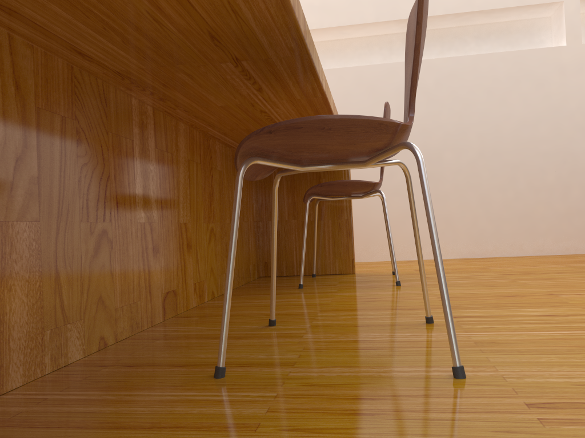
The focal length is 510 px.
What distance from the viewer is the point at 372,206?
10.2ft

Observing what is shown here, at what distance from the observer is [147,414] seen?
25.2 inches

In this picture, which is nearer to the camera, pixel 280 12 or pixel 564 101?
pixel 280 12

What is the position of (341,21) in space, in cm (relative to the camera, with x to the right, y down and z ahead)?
(31, -122, 314)

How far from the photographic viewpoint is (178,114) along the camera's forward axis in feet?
4.61

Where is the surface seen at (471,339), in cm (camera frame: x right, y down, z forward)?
(34, 23, 96)

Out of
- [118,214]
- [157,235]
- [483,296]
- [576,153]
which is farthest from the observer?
[576,153]

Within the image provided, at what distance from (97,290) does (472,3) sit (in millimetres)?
2856

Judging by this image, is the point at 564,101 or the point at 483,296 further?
the point at 564,101

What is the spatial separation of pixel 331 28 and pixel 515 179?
4.75 ft

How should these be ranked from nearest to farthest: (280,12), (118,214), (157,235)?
(280,12)
(118,214)
(157,235)

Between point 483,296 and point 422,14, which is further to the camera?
point 483,296

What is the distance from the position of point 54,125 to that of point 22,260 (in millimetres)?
254

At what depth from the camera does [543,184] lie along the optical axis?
294cm

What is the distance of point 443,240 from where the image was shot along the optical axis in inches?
119

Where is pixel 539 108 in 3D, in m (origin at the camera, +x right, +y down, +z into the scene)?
(1.44, -0.64, 2.95)

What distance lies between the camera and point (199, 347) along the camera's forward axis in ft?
3.29

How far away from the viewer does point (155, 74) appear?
104 cm

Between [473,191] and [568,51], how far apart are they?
965 mm

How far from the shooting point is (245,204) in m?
2.22

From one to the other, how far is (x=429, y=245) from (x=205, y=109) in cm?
203

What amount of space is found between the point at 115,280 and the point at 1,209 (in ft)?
1.17

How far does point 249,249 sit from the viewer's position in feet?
7.34
